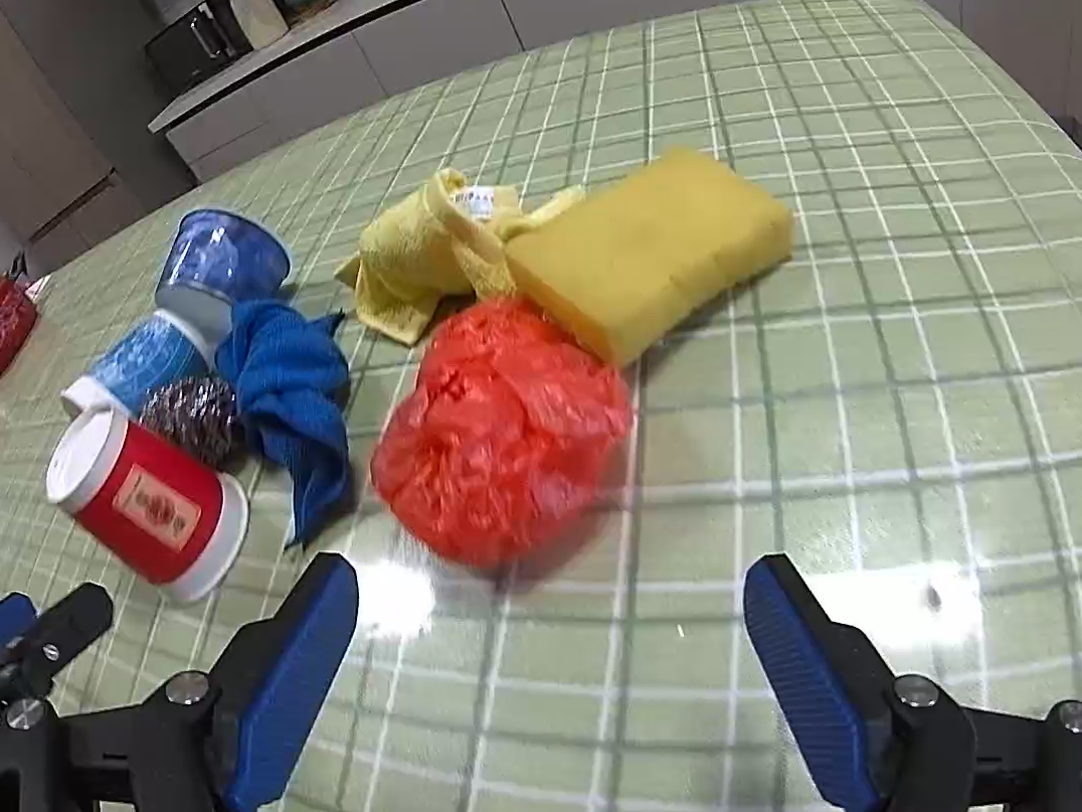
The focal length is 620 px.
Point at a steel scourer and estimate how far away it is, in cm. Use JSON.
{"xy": [193, 415], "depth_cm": 26.3}
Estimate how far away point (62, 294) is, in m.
0.649
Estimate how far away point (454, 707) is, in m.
0.177
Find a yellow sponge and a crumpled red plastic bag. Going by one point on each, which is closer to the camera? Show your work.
Yellow sponge: at (652, 247), depth ~ 22.2 cm
Crumpled red plastic bag: at (506, 426), depth ~ 17.8 cm
Depths: 17.8 < 22.2
Answer: crumpled red plastic bag
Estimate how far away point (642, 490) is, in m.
0.202
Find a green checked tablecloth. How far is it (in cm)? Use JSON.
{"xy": [894, 329], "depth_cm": 20.3}
